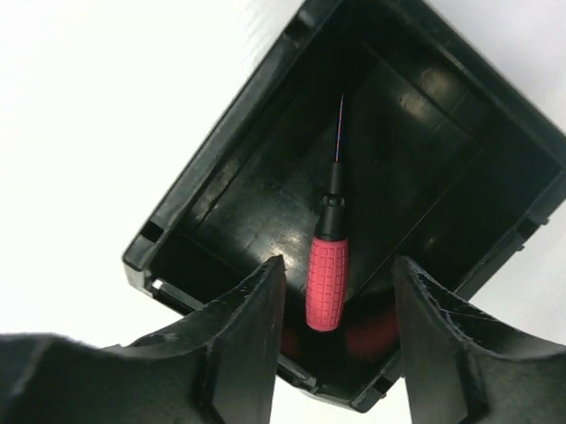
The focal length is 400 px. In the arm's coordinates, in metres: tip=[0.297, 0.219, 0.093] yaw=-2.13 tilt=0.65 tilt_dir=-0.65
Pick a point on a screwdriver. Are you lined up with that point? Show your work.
Screwdriver: at (328, 264)
Going straight down, the gripper lands at: (332, 220)
Error right in the image ≈ -0.003 m
Error up in the image ≈ -0.024 m
Image right, in the arm's axes = (cos(yaw), sin(yaw)) = (cos(-2.13), sin(-2.13)) = (-0.531, -0.848)
Image up, in the arm's axes = (-sin(yaw), cos(yaw)) = (0.848, -0.531)
Move = error right * image right + error up * image up = -0.003 * (-0.531, -0.848) + (-0.024) * (0.848, -0.531) = (-0.019, 0.015) m
Goal = tip + move = (0.297, 0.219) + (-0.019, 0.015) = (0.278, 0.234) m
Length of the move = sqrt((-0.019)^2 + 0.015^2) = 0.024 m
Lined up (within 0.02 m)? 0.024 >= 0.02, so no
